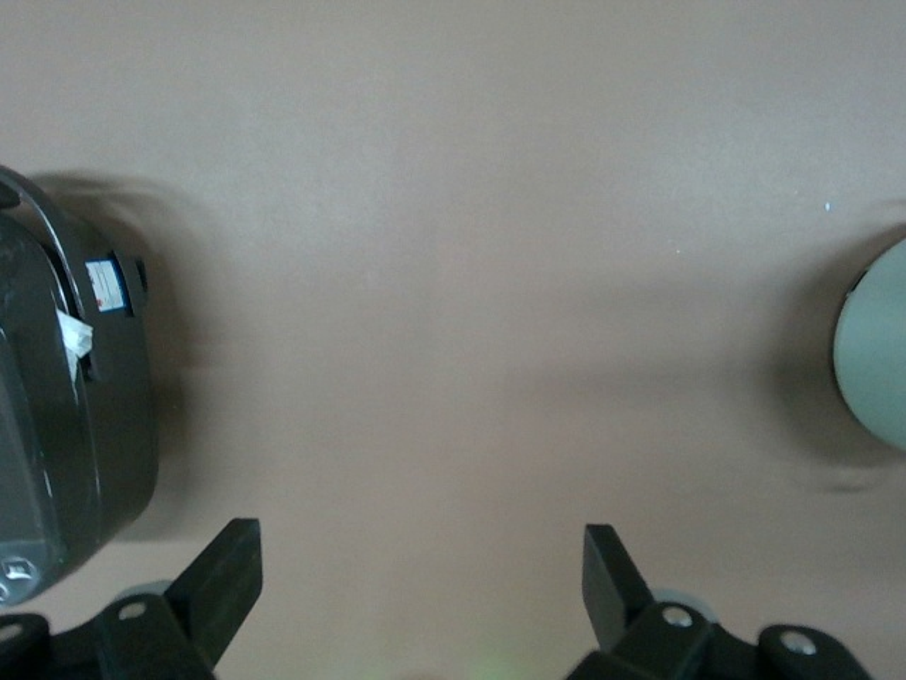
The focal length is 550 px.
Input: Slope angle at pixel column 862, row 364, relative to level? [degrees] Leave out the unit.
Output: 89
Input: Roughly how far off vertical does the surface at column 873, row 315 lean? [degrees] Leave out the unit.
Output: 0
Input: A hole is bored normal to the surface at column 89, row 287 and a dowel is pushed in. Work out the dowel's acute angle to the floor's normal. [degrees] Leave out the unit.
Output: 81
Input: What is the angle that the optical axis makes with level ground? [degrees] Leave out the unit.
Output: 79
